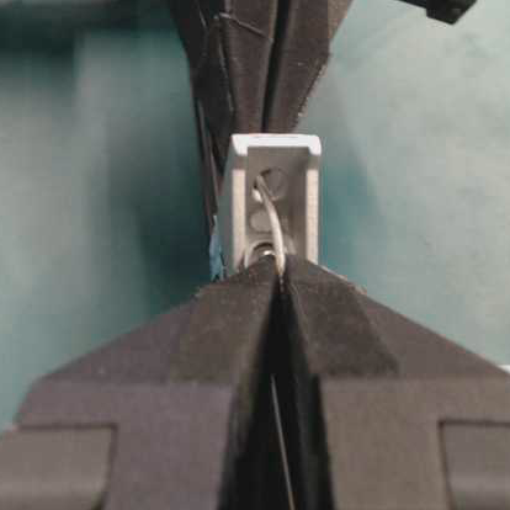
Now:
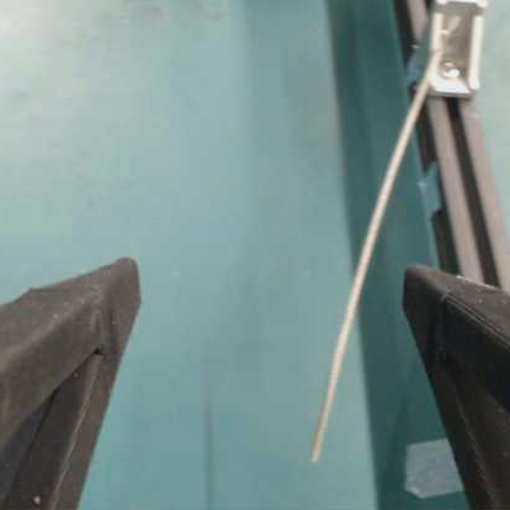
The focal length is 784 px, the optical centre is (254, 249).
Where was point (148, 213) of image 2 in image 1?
out of view
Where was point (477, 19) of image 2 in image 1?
[310, 173]
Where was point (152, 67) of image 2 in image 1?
out of view
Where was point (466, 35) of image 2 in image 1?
[295, 197]
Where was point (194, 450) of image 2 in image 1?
out of view
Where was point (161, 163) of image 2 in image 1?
out of view
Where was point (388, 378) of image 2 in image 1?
out of view
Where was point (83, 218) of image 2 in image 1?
out of view
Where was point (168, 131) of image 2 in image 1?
out of view
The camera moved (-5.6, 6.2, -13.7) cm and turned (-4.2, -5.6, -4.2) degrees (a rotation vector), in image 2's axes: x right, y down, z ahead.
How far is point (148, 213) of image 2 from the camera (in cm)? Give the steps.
In image 1: out of view, so can't triangulate
Estimated depth ≈ 30.6 cm
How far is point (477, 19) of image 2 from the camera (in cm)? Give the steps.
In image 1: (310, 173)
Lens distortion: small
Corrected for the turn = (310, 173) rotated by (4.2, 5.6, 4.2) degrees = (396, 120)
Parallax in y = 120 − 19 = 101 px
Pixels from centre = 120 − 249 = -129 px
Depth = (focal length × move down − pixels from centre × move ahead) / parallax = (784 × 6.2 − (-129) × (-13.7)) / 101 = (4860.8 − 1767.3) / 101 = 3093.5 / 101 = 30.6 cm
